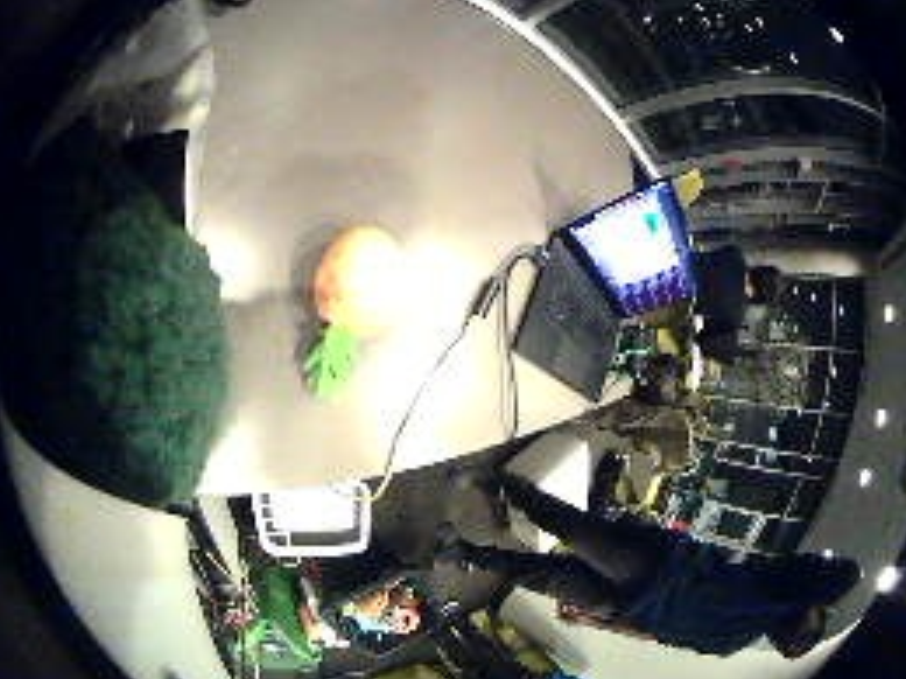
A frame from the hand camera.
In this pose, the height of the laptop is 0.202 meters.
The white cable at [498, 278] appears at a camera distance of 0.385 meters.
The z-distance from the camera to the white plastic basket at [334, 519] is 0.785 meters.
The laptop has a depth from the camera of 0.496 meters.
